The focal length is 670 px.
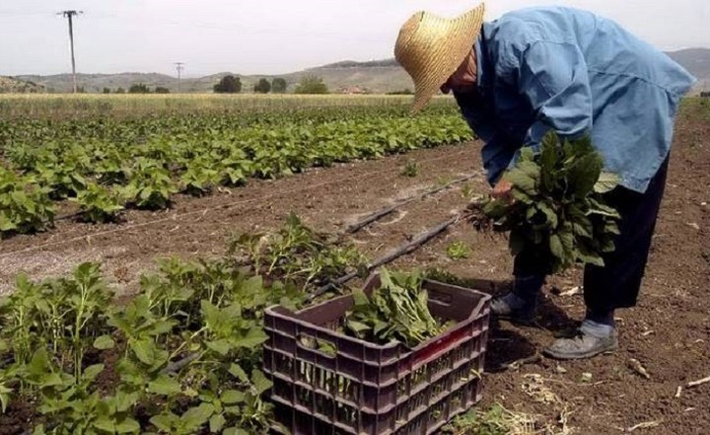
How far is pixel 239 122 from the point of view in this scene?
21.0 meters

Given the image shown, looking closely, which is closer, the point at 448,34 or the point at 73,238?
the point at 448,34

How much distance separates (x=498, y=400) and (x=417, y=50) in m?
1.64

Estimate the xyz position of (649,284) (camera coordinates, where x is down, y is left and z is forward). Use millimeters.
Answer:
(480, -2108, 4816)

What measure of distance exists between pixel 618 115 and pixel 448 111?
931 inches

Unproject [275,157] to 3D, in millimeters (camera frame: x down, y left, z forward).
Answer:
(-855, 1128, 9562)

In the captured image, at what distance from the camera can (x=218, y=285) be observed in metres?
3.65

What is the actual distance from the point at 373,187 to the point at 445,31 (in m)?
5.72

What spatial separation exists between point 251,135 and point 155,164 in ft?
9.72

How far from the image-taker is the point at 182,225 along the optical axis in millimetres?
6434

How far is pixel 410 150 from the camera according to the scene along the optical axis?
13.6 meters

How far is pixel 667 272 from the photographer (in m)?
5.11

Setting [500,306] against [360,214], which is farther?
[360,214]

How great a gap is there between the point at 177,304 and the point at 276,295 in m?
0.57

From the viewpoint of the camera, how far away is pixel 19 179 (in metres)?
6.44

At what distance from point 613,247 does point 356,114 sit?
74.2 feet

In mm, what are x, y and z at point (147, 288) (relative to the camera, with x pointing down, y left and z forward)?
(342, 999, 3236)

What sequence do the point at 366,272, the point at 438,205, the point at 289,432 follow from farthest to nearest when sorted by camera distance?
the point at 438,205 > the point at 366,272 > the point at 289,432

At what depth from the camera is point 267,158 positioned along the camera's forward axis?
31.2 feet

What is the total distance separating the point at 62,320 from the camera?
3.19 meters

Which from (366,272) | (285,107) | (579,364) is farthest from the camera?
(285,107)

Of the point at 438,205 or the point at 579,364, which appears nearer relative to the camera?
the point at 579,364

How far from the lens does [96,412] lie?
89.0 inches
